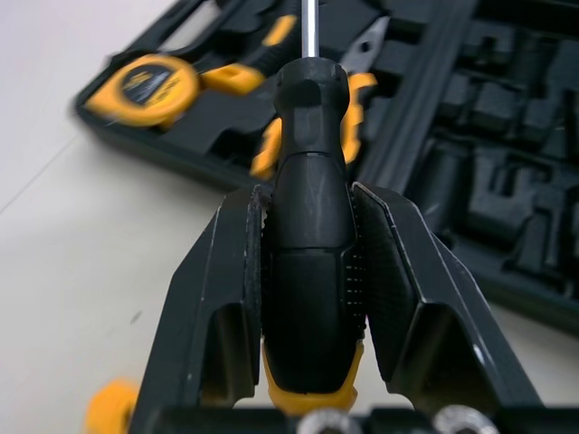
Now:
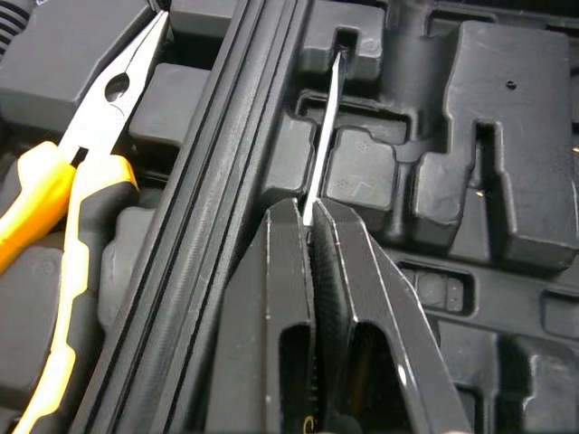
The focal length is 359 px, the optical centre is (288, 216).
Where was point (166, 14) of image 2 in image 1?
[389, 17]
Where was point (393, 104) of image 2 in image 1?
[513, 82]
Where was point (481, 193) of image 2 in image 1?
[563, 125]
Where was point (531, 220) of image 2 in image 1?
out of view
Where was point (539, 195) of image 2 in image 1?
out of view
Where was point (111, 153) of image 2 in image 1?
[365, 75]
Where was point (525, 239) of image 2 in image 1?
out of view
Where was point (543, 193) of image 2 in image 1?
out of view
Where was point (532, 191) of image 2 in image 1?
out of view
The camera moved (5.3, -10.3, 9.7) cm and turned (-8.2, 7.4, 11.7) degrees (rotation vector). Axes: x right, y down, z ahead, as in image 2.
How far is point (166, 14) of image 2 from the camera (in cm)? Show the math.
Same point in image 1: (389, 17)
Lens distortion: small
Without the rotation = (389, 17) rotated by (8.2, -7.4, -11.7) degrees = (298, -64)
Shift in x = 298 - 166 = 132 px
Pixels from centre = 298 - 288 = 10 px
Depth = (focal length × move right - pixels from centre × move ahead) / shift = (359 × 5.3 - 10 × 9.7) / 132 = (1902.7 - 97) / 132 = 1805.7 / 132 = 13.7 cm
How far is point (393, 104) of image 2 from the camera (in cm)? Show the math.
Same point in image 1: (513, 82)
Lens distortion: small
Without the rotation = (513, 82) rotated by (8.2, -7.4, -11.7) degrees = (430, -8)
Shift in y = -8 - 104 = -112 px
Pixels from centre = -8 - 216 = -224 px
Depth = (focal length × move down - pixels from centre × move ahead) / shift = (359 × (-10.3) - (-224) × 9.7) / (-112) = (-3697.7 - (-2172.8)) / (-112) = -1524.9 / (-112) = 13.6 cm
